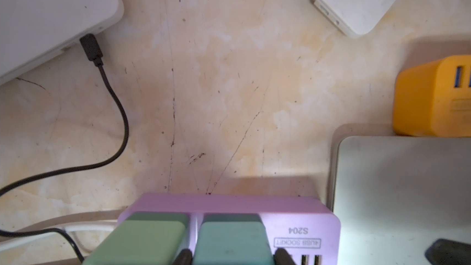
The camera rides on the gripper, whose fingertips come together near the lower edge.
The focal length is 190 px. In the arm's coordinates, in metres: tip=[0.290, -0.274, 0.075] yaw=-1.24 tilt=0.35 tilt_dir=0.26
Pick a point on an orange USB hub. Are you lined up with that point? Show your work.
Orange USB hub: pixel (445, 97)
Where the gripper would land: (231, 258)
Offset right in the image ≈ 0.140 m
Offset up in the image ≈ 0.081 m
Image right, in the arm's axes = (cos(yaw), sin(yaw)) = (cos(-1.24), sin(-1.24)) = (0.325, -0.946)
Image up, in the arm's axes = (-sin(yaw), cos(yaw)) = (0.946, 0.325)
Move = offset right × image right + offset up × image up = 0.140 × (0.325, -0.946) + 0.081 × (0.946, 0.325) = (0.122, -0.106) m
Goal = tip + move = (0.290, -0.274) + (0.122, -0.106) = (0.412, -0.380) m
Distance to move = √(0.122² + (-0.106)²) = 0.162 m
Lined up (within 0.02 m)? 0.162 ≥ 0.02, so no
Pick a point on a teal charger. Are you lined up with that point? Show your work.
Teal charger: pixel (231, 254)
Where the gripper would land: (231, 258)
Offset right in the image ≈ 0.000 m
Offset up in the image ≈ 0.007 m
Image right, in the arm's axes = (cos(yaw), sin(yaw)) = (cos(-1.24), sin(-1.24)) = (0.325, -0.946)
Image up, in the arm's axes = (-sin(yaw), cos(yaw)) = (0.946, 0.325)
Move = offset right × image right + offset up × image up = 0.000 × (0.325, -0.946) + 0.007 × (0.946, 0.325) = (0.007, 0.002) m
Goal = tip + move = (0.290, -0.274) + (0.007, 0.002) = (0.297, -0.272) m
Distance to move = √(0.007² + 0.002²) = 0.007 m
Lined up (within 0.02 m)? 0.007 < 0.02, so yes
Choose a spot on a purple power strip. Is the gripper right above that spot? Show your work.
Purple power strip: pixel (302, 219)
Where the gripper would land: (231, 258)
Offset right in the image ≈ 0.051 m
Offset up in the image ≈ 0.004 m
Image right, in the arm's axes = (cos(yaw), sin(yaw)) = (cos(-1.24), sin(-1.24)) = (0.325, -0.946)
Image up, in the arm's axes = (-sin(yaw), cos(yaw)) = (0.946, 0.325)
Move = offset right × image right + offset up × image up = 0.051 × (0.325, -0.946) + 0.004 × (0.946, 0.325) = (0.020, -0.047) m
Goal = tip + move = (0.290, -0.274) + (0.020, -0.047) = (0.310, -0.321) m
Distance to move = √(0.020² + (-0.047)²) = 0.051 m
Lined up (within 0.02 m)? 0.051 ≥ 0.02, so no
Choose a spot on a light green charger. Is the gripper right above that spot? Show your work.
Light green charger: pixel (136, 248)
Where the gripper would land: (231, 258)
Offset right in the image ≈ -0.047 m
Offset up in the image ≈ 0.008 m
Image right, in the arm's axes = (cos(yaw), sin(yaw)) = (cos(-1.24), sin(-1.24)) = (0.325, -0.946)
Image up, in the arm's axes = (-sin(yaw), cos(yaw)) = (0.946, 0.325)
Move = offset right × image right + offset up × image up = -0.047 × (0.325, -0.946) + 0.008 × (0.946, 0.325) = (-0.008, 0.047) m
Goal = tip + move = (0.290, -0.274) + (-0.008, 0.047) = (0.282, -0.227) m
Distance to move = √((-0.008)² + 0.047²) = 0.048 m
Lined up (within 0.02 m)? 0.048 ≥ 0.02, so no
